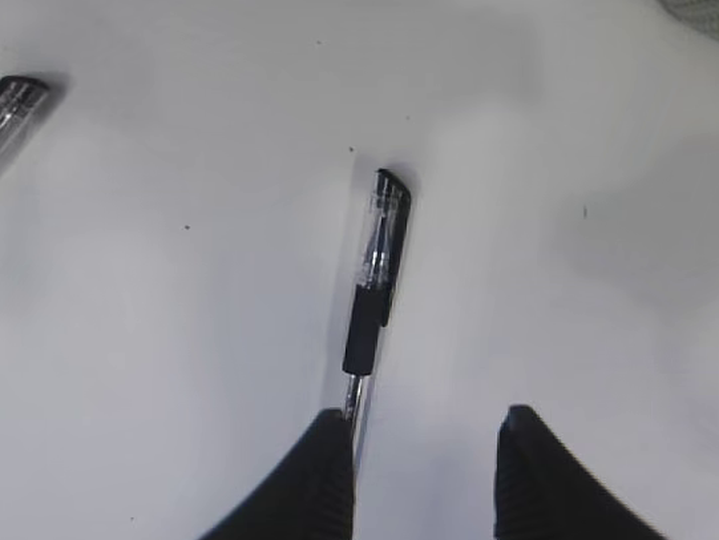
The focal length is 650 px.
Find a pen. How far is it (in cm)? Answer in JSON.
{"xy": [388, 214], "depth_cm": 21.1}
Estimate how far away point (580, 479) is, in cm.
9.1
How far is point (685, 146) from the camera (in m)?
0.22
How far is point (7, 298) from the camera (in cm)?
20.9
